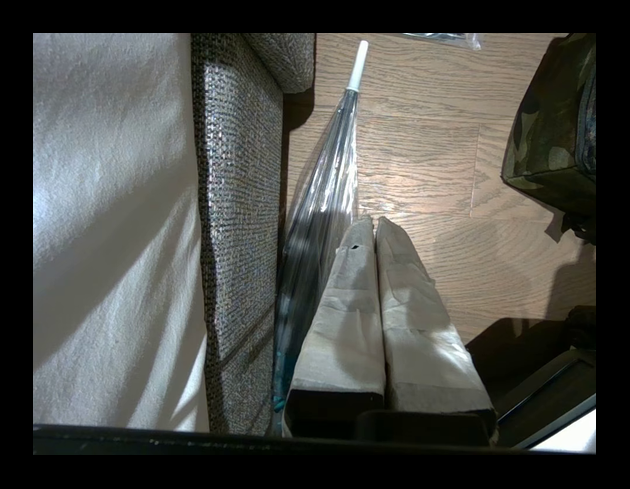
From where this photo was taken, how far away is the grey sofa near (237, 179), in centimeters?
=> 27.2
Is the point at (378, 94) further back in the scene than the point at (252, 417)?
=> Yes
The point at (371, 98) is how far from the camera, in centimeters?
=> 53.5
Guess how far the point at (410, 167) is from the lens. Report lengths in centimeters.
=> 53.9
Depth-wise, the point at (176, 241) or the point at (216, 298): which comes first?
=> point at (176, 241)
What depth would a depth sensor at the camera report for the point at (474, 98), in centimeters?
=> 52.2
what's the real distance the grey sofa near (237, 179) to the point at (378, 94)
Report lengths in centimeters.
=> 34.0
